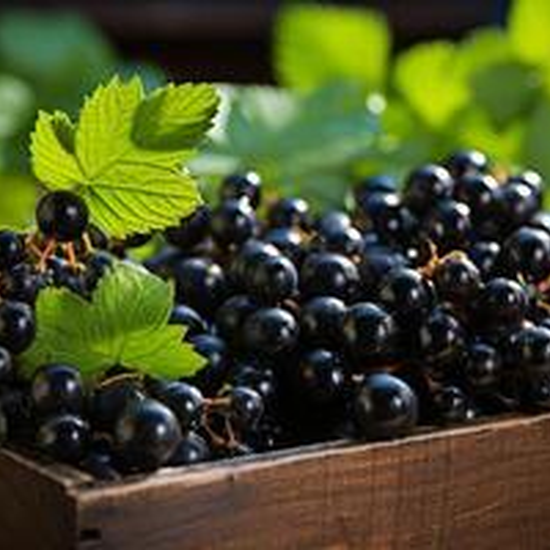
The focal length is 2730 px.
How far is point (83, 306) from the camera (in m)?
0.540
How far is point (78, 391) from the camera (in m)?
0.531
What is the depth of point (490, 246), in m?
0.601
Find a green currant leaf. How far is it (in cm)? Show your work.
Location: (127, 152)
Edges: (37, 177), (207, 130)
Apparent size = sqrt((207 - 37)^2 + (177 - 130)^2) = 176 px
True size ≈ 3.6 cm
Depth = focal length * true size / apparent size = 2730 * 3.6 / 176 = 55.8 cm
